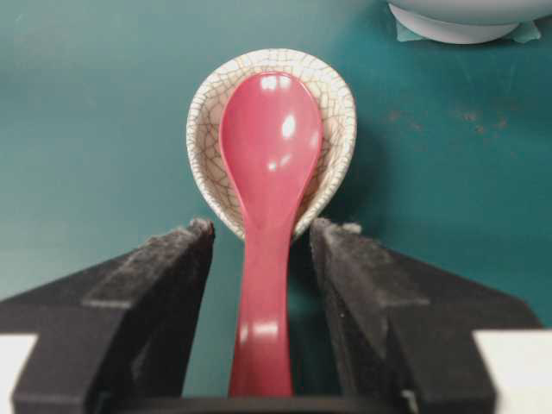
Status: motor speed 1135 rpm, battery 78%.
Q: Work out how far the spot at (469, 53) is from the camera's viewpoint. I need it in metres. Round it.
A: Around 0.26 metres
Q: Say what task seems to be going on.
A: Picking up or placing a spoon.
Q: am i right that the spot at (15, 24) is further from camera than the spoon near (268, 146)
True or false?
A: True
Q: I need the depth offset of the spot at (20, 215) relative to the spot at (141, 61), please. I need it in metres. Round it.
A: Around -0.05 metres
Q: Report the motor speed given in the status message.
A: The motor speed is 1135 rpm.
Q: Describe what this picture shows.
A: A pinkish-red spoon rests on a small cream dish with a crackle pattern, with dark gripper fingers on either side of its handle and part of a pale rounded object at the top right.
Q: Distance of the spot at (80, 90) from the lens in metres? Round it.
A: Around 0.26 metres
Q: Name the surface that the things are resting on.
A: They are on a smooth, dark teal surface.
